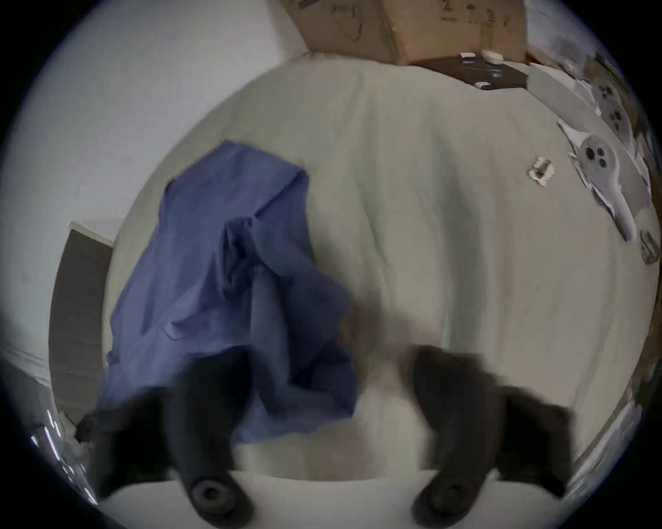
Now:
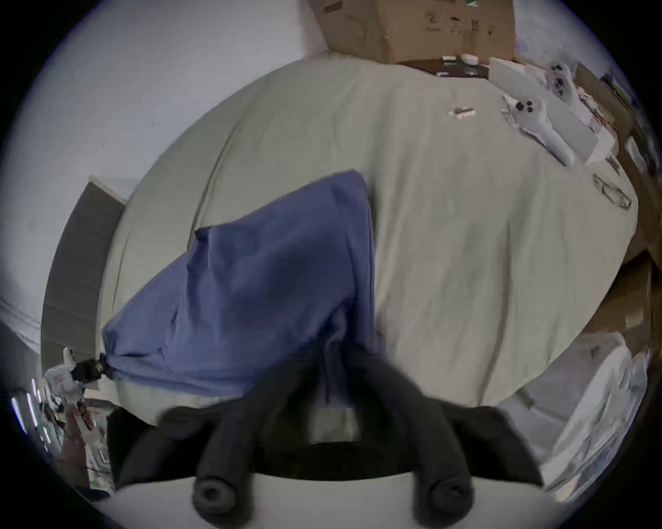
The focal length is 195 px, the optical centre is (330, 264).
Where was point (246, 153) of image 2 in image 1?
hidden
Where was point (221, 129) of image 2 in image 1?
[194, 163]
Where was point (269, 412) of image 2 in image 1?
on the gripper
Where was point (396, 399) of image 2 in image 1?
on the gripper
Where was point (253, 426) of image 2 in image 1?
on the gripper
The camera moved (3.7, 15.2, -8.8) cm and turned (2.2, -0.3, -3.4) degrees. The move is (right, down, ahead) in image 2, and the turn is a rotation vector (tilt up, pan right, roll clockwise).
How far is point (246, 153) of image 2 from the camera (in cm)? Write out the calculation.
In image 1: hidden, so can't triangulate
Depth by eye ≈ 25.6 cm
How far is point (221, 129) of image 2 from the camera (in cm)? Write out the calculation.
In image 1: (194, 163)
Lens distortion: too large to triangulate
Depth by eye ≈ 36.6 cm
